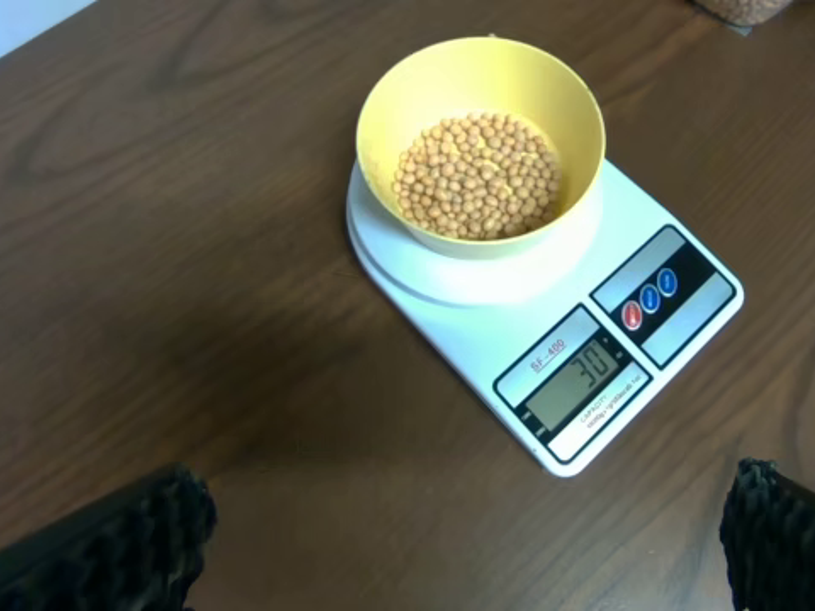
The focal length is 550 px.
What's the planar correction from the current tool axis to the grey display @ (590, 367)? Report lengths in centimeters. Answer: 6.2 centimeters right, 8.3 centimeters down
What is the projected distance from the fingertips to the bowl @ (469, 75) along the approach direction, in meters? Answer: 0.249 meters
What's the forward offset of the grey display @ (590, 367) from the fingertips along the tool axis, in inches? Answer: 6.8 inches
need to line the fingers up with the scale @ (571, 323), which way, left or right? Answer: Right
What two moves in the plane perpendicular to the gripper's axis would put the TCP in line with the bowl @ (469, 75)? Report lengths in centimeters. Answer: 0.1 centimeters left, 5.3 centimeters up
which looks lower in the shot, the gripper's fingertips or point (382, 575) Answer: Point (382, 575)
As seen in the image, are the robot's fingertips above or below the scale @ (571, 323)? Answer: Below
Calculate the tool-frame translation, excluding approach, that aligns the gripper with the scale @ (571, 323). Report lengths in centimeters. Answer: 5.4 centimeters right, 6.5 centimeters down
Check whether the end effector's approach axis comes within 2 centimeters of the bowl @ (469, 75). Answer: No
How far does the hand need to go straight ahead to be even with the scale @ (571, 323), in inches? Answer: 7.4 inches
